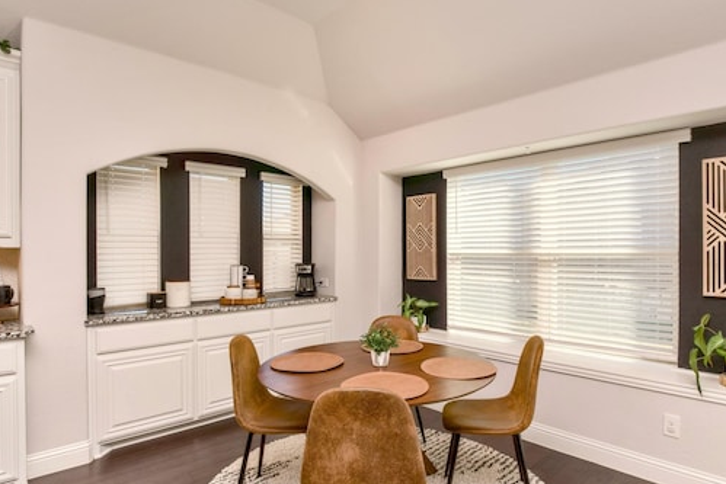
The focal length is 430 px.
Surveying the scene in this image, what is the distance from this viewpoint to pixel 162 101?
3372mm

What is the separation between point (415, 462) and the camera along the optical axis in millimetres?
1586

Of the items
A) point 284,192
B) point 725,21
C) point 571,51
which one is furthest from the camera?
point 284,192

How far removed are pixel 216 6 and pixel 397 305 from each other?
3.06 meters

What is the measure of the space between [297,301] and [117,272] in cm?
150

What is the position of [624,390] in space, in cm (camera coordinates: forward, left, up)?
(266, -170, -96)

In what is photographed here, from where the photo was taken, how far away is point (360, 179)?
15.2 feet

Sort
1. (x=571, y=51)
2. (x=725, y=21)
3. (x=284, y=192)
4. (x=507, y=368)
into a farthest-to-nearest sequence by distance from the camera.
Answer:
(x=284, y=192)
(x=507, y=368)
(x=571, y=51)
(x=725, y=21)

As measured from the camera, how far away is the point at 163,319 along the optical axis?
131 inches

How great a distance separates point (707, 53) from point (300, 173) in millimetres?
3135

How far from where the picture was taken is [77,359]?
296cm

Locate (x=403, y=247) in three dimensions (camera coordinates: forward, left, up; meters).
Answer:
(4.64, -0.45, -0.07)

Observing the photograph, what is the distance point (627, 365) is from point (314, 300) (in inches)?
107

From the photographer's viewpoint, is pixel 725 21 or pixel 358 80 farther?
pixel 358 80

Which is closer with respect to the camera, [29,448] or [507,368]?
[29,448]

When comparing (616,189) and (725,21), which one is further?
(616,189)

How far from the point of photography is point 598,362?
293 cm

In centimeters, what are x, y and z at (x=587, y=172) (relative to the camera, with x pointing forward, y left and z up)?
(323, -171, 53)

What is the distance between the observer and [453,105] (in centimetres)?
361

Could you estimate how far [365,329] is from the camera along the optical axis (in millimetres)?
4501

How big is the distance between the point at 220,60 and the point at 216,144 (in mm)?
654

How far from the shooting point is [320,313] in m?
4.30

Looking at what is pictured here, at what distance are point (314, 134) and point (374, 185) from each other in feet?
2.50
